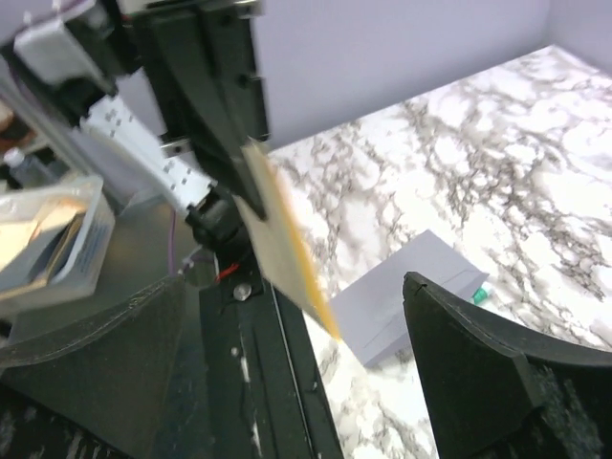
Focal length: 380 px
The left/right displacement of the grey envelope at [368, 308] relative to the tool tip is 9.6 cm right.
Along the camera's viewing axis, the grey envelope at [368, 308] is 55.4 cm out.
